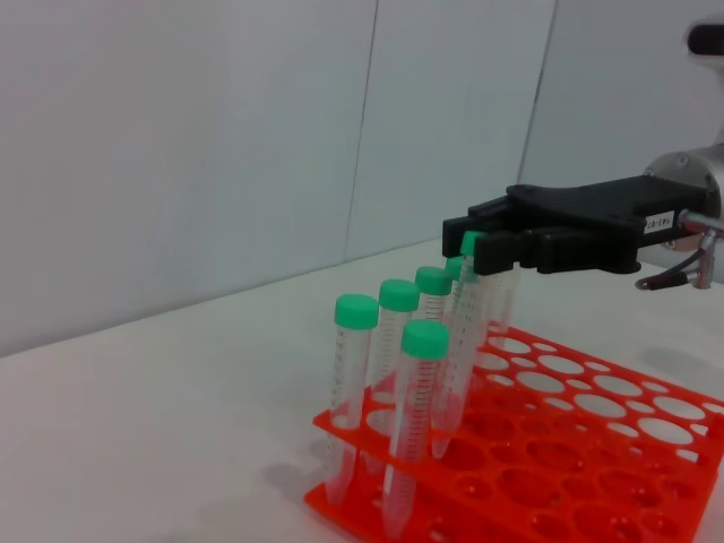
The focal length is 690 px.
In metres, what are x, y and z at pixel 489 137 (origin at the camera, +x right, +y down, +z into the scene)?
(0.177, -0.180, 0.909)

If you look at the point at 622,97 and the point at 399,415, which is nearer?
the point at 399,415

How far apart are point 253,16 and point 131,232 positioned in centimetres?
19.4

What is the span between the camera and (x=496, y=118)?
0.91 metres

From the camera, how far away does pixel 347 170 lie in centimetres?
70.0

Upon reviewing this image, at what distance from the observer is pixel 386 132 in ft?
2.40

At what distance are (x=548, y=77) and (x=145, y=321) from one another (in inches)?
26.57

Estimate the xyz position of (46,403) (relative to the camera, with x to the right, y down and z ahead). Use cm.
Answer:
(-18.6, 7.8, 42.0)

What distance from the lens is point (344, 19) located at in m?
0.63

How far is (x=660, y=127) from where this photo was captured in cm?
89.0

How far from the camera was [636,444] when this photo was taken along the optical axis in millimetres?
373

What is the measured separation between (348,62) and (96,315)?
324mm

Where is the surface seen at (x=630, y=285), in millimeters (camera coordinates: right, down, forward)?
(324, 13, 814)

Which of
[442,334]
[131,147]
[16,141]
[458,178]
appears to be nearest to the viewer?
[442,334]

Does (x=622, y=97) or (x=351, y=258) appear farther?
(x=622, y=97)

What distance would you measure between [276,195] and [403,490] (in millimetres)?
361

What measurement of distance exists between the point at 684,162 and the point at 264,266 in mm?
376

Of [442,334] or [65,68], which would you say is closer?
[442,334]

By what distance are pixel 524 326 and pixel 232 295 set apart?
27.2cm

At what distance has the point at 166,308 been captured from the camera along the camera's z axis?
0.57 meters

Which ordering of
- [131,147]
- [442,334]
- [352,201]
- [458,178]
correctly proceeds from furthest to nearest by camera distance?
1. [458,178]
2. [352,201]
3. [131,147]
4. [442,334]

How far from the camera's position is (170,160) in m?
0.53

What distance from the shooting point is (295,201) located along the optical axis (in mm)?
656
